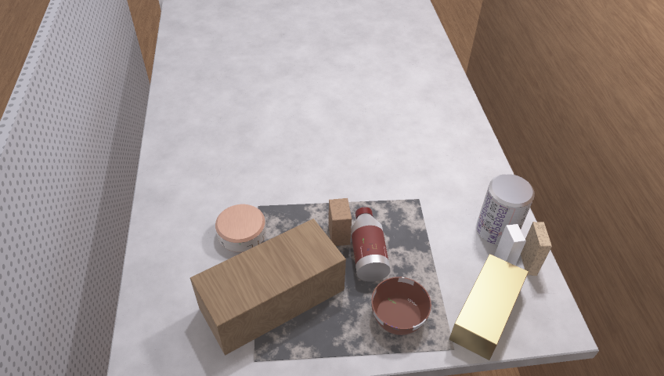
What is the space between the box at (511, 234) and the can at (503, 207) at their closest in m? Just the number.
0.022
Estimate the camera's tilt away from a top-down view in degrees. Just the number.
43
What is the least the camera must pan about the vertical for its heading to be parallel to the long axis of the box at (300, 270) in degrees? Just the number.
56
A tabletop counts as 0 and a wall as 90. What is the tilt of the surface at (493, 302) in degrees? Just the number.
0
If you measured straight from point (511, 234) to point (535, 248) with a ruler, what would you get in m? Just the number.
0.053
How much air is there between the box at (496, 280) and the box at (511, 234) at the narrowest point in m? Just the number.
0.009
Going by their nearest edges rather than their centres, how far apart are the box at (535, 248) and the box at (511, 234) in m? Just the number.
0.024
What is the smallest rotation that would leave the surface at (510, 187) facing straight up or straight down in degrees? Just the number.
0
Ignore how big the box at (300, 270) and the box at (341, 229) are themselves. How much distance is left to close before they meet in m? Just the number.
0.030
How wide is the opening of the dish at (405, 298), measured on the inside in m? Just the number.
0.088
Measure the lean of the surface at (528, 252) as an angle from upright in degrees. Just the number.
0
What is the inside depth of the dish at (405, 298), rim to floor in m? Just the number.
0.037
